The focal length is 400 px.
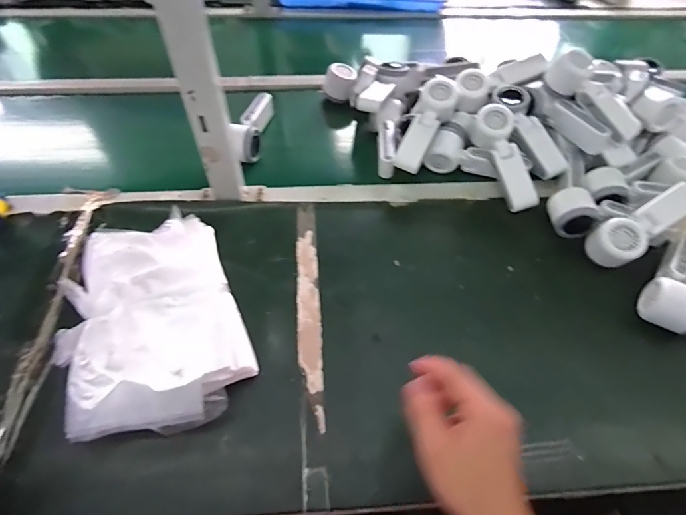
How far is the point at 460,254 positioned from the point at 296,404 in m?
0.299

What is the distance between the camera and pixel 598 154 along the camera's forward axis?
625 millimetres

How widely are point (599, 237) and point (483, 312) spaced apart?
18.8cm

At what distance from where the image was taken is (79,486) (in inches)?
15.05

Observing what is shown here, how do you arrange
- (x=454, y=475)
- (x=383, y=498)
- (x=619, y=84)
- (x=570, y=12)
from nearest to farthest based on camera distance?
(x=454, y=475), (x=383, y=498), (x=619, y=84), (x=570, y=12)

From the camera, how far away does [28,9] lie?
1.011 metres

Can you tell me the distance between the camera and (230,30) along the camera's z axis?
1055mm

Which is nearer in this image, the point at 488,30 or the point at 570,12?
the point at 570,12

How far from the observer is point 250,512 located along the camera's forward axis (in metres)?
0.385

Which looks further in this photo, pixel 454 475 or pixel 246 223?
pixel 246 223

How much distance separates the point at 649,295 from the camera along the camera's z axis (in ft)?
1.651

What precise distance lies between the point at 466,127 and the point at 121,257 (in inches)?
21.92

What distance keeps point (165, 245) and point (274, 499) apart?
0.994 ft

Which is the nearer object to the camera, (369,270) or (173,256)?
(173,256)

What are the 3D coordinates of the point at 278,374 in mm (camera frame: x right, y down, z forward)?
(-73, 133, 457)

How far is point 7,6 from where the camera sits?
1.008 meters

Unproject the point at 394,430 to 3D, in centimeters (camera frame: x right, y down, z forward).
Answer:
(5.4, 18.0, 41.5)

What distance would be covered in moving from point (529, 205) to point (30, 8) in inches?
49.93

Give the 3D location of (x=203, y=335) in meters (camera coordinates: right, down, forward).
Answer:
(-0.150, 0.084, 0.429)

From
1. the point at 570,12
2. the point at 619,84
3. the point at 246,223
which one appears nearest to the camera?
the point at 246,223

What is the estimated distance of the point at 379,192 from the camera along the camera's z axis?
2.102 feet

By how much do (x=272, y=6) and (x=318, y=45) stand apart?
0.622ft

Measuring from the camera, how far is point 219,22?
3.421 feet
